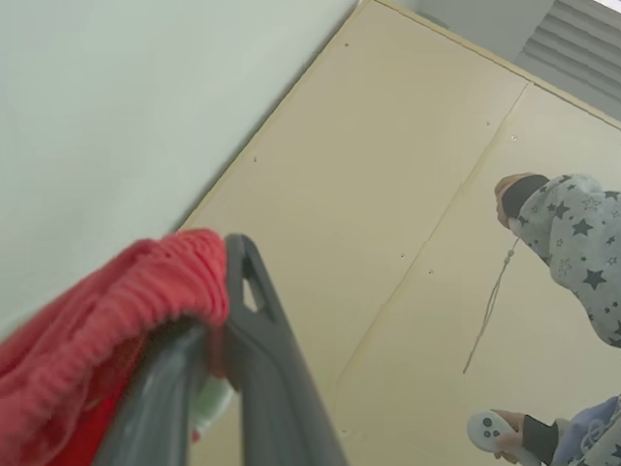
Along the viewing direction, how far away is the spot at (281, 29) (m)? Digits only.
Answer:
1.35
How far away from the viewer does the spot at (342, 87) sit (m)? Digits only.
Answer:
1.32
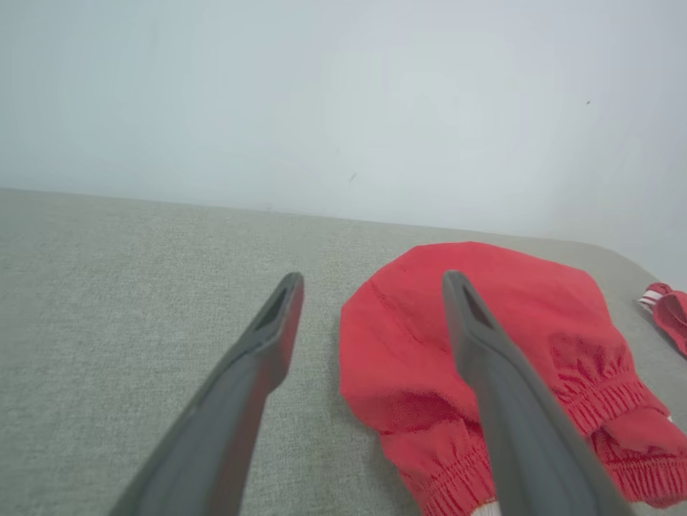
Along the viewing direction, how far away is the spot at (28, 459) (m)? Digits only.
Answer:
0.14
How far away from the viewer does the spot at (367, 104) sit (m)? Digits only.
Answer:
0.50
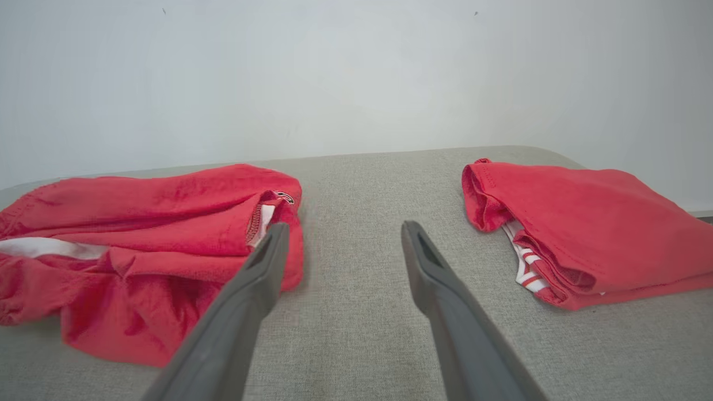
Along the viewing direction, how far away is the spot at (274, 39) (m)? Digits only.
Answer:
0.54
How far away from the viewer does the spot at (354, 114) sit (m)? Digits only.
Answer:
0.60
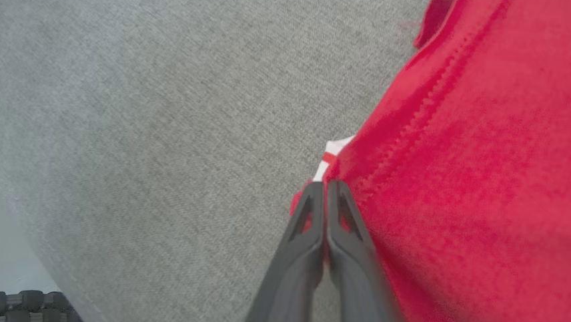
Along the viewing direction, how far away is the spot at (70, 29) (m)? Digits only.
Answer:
0.19
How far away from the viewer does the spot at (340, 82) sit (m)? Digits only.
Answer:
0.13
